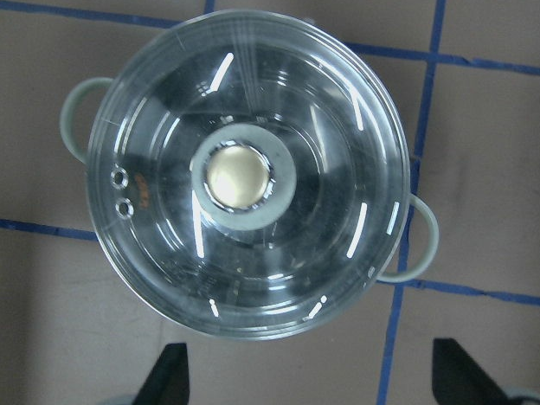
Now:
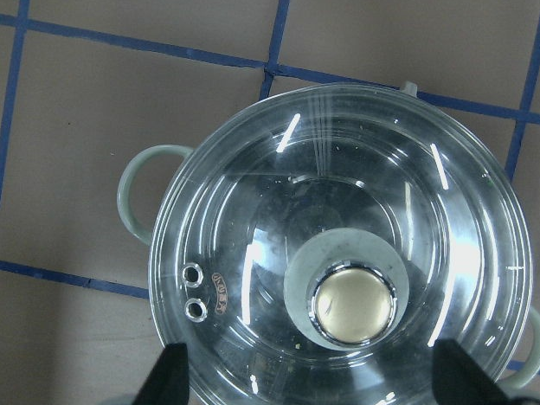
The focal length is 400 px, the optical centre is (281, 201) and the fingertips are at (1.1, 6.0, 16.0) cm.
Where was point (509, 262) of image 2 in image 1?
[386, 152]
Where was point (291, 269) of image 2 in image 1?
[197, 159]
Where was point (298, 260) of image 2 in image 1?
[200, 148]
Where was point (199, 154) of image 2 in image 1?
[121, 81]
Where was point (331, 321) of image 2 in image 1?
[219, 188]
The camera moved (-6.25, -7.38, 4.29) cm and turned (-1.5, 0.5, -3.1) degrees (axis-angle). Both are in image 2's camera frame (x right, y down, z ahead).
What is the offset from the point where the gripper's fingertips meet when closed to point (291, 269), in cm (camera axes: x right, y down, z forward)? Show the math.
In image 1: (197, 159)
Lens distortion: small
Without the rotation = (197, 159) rotated by (1.5, -0.5, 3.1) degrees = (196, 144)
Shift in y = 144 - 269 = -125 px
Pixels from centre = 144 - 201 = -57 px
Depth = (focal length * move down - pixels from centre * move ahead) / shift = (400 * (-7.38) - (-57) * 4.29) / (-125) = (-2952 - (-244.53)) / (-125) = -2707.47 / (-125) = 21.7 cm
Right of the camera = (x - centre x) * depth / focal length = (291 - 281) * 21.7 / 400 = 0.5 cm
Down from the camera = (y - centre y) * depth / focal length = (269 - 201) * 21.7 / 400 = 3.7 cm
From the fingertips = (right, down, depth) - fingertips = (0.5, 3.7, 21.7) - (1.1, 6.0, 16.0) = (-0.6, -2.3, 5.7) cm
Between the fingers? no
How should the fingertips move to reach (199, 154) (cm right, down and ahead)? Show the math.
In image 1: (121, 81)
Lens distortion: small
Without the rotation = (121, 81) rotated by (1.5, -0.5, 3.1) degrees = (123, 60)
Shift in y = 60 - 154 = -94 px
Pixels from centre = 60 - 201 = -141 px
Depth = (focal length * move down - pixels from centre * move ahead) / shift = (400 * (-7.38) - (-141) * 4.29) / (-94) = (-2952 - (-604.89)) / (-94) = -2347.11 / (-94) = 25.0 cm
Right of the camera = (x - centre x) * depth / focal length = (199 - 281) * 25.0 / 400 = -5.1 cm
Down from the camera = (y - centre y) * depth / focal length = (154 - 201) * 25.0 / 400 = -2.9 cm
From the fingertips = (right, down, depth) - fingertips = (-5.1, -2.9, 25.0) - (1.1, 6.0, 16.0) = (-6.2, -8.9, 9.0) cm
Between the fingers? no
